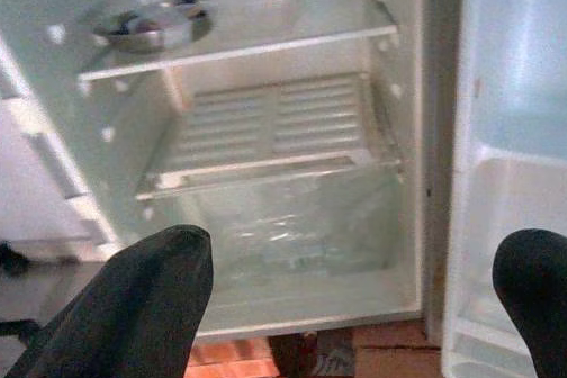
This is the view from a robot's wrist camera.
The shallow round metal dish at x=158, y=26, length end to end, in millimeters? Tell me briefly.
117 mm, roughly.

Please check if the shallow round metal dish at x=158, y=26's width goes beyond 100 mm. Reply YES or NO.
NO

How far off is the fridge at x=257, y=115 from whoever took this picture, in millimeters? Answer in a sentence.
I'd say 685 mm.

please estimate depth for the shallow round metal dish at x=158, y=26
Use millimeters. Answer in a sentence.
It's roughly 493 mm from the lens.

